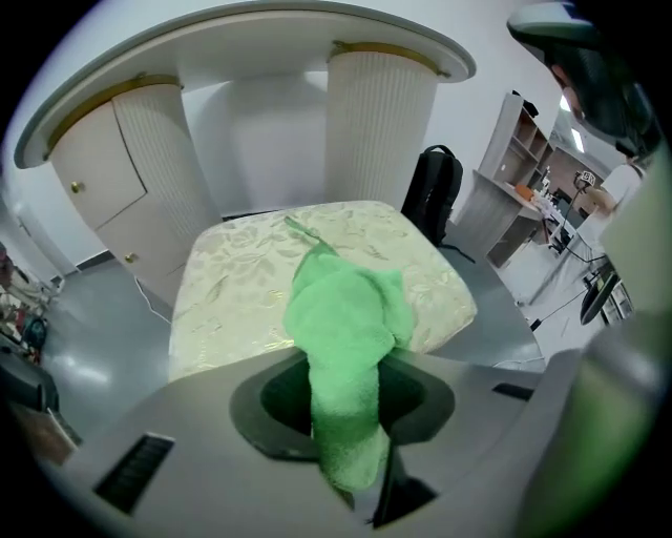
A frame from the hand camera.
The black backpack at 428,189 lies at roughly 60.1 centimetres from the camera.
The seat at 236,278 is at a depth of 14.4 centimetres.
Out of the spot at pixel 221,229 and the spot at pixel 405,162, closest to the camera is the spot at pixel 221,229.
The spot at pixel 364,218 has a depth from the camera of 21.4 centimetres.
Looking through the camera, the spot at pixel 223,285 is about 14.0 centimetres away.
